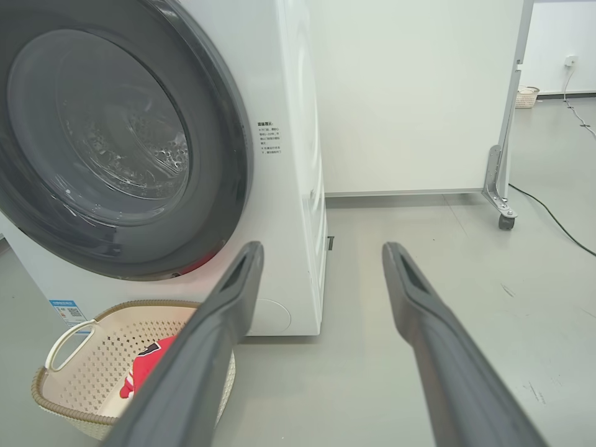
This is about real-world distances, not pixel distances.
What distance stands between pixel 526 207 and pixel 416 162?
1.475 feet

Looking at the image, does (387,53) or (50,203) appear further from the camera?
(387,53)

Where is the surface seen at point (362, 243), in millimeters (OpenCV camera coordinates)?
(216, 65, 998)

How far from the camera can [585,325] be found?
59.2cm

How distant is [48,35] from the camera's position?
42.3 centimetres

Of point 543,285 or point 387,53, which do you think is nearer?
point 543,285

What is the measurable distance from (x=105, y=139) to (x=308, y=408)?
1.925 ft

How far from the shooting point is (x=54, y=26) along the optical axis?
410mm

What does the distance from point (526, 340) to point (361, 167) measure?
28.94 inches

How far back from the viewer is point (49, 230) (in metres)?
0.536

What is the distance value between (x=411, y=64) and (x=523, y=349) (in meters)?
0.846

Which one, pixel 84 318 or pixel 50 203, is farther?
pixel 84 318

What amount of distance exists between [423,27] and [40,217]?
1.063 metres

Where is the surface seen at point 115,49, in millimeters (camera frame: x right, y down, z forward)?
(-244, -231, 423)

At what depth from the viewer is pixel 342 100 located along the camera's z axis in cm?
102.8

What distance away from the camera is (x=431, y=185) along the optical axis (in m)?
1.105

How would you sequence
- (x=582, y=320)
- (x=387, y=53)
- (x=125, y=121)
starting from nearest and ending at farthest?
(x=125, y=121)
(x=582, y=320)
(x=387, y=53)

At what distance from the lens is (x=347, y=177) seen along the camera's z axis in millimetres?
1138

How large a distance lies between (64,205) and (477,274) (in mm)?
944

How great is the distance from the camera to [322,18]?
3.078 ft

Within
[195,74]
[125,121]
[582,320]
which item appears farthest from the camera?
[582,320]

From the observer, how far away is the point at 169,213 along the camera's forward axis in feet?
1.720

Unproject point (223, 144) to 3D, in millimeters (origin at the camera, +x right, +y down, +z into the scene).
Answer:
(-102, -107, 427)
